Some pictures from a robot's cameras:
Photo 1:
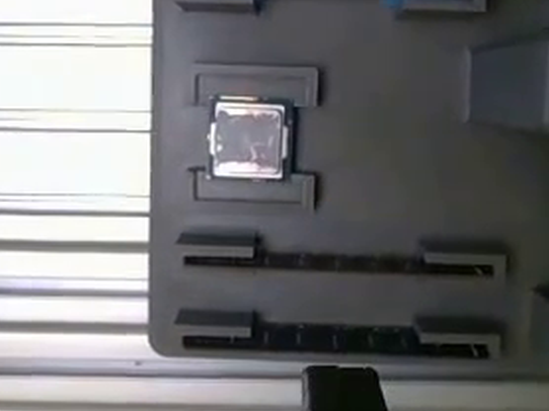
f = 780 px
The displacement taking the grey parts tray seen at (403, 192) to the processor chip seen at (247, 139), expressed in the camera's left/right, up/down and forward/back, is 2.8 inches left, 0.9 inches up and 0.5 inches back.
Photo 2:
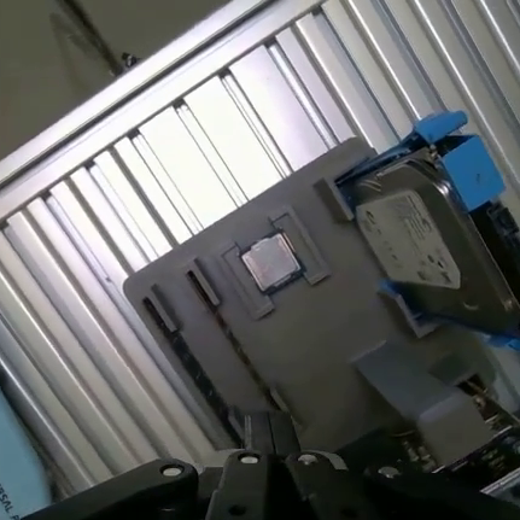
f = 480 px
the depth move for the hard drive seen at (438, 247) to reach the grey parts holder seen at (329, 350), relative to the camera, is farther
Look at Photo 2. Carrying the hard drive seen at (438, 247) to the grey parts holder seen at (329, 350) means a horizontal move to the left in the frame.
